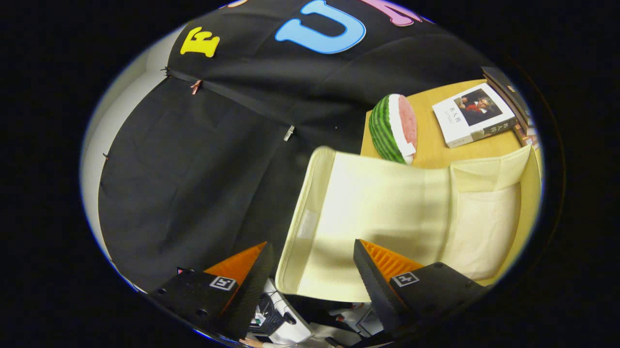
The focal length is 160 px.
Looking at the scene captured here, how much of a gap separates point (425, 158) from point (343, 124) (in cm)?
52.2

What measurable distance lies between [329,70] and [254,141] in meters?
0.536

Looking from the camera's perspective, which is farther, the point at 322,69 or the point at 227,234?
the point at 227,234

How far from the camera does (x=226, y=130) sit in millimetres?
691

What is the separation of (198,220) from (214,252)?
20.6 cm

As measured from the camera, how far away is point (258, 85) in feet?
2.054

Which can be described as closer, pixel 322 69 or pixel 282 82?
pixel 322 69

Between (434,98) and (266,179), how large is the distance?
0.873 m

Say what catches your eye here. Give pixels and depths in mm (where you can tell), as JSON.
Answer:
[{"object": "watermelon-slice toy", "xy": [392, 128], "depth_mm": 403}, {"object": "yellow wooden table", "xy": [433, 145], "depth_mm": 375}, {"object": "cream fabric storage box", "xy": [487, 227]}, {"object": "white book", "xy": [472, 118]}]

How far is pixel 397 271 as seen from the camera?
78 mm

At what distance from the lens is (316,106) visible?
2.361 ft

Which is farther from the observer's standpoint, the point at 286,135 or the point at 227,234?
the point at 286,135

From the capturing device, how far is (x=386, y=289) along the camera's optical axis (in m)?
0.061

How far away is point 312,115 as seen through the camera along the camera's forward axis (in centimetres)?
78.1

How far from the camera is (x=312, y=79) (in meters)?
0.569

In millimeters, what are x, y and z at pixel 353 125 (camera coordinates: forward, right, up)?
(798, 213, 339)

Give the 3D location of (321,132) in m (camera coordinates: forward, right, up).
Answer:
(0.869, 0.039, 0.316)

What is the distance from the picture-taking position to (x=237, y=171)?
715 mm
